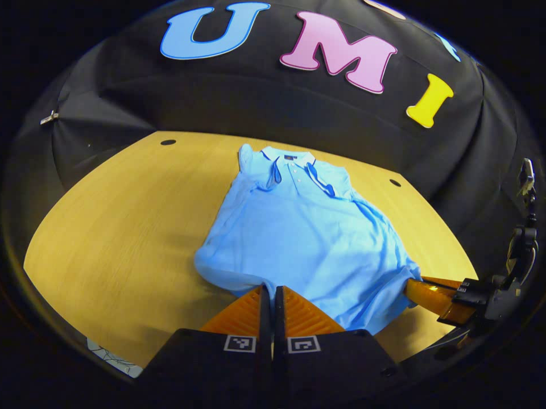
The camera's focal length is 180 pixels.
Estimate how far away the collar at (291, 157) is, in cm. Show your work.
Physical size ≈ 15.7 cm
Edges: (263, 153), (315, 161)
Size in pixels = sqrt((315 - 263)^2 + (161 - 153)^2) = 53 px
Depth = focal length * physical size / size in pixels = 180 * 15.7 / 53 = 53.3 cm
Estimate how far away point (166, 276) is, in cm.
18.3
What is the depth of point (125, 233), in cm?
21.0
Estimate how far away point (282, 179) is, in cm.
42.0
